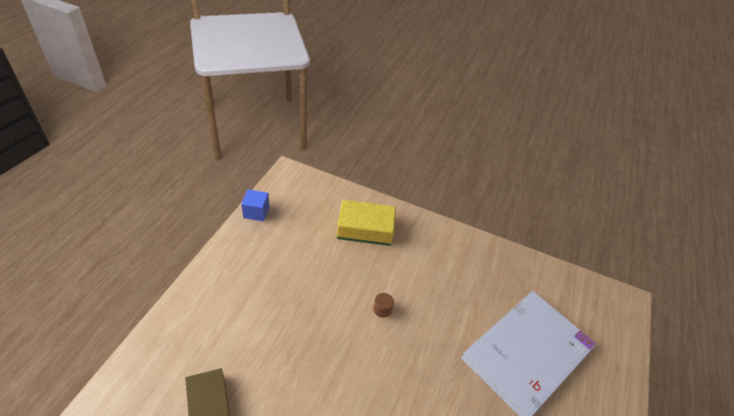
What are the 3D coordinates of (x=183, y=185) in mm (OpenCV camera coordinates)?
(-768, -92, 2075)

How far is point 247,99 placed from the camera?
2511 mm

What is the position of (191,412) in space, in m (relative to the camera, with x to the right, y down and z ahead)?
(-0.227, 0.265, 0.643)

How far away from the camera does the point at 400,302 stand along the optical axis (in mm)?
813

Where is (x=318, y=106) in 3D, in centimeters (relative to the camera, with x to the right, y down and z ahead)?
(-24.9, -51.7, 252.7)

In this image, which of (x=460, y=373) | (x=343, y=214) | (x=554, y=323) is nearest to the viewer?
(x=460, y=373)

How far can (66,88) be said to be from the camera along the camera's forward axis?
7.983 feet

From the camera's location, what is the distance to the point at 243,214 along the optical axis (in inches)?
35.16

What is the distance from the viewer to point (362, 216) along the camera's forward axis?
879mm

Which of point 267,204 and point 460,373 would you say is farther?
point 267,204

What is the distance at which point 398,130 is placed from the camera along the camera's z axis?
2.455 metres

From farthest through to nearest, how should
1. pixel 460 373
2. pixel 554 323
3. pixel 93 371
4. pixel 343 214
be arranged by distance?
1. pixel 93 371
2. pixel 343 214
3. pixel 554 323
4. pixel 460 373

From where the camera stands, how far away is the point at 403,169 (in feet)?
7.444

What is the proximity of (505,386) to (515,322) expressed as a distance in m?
0.110

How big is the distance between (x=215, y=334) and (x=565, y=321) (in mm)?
550

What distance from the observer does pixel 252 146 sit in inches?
89.77

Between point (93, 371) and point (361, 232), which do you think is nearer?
point (361, 232)

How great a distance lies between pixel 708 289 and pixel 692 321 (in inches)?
7.96

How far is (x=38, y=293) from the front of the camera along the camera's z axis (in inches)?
66.36

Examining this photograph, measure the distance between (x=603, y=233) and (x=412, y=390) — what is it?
1.694 m

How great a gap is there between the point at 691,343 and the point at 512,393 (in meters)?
1.459

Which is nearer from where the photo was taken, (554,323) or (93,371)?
(554,323)

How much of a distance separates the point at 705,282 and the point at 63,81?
3.048 metres
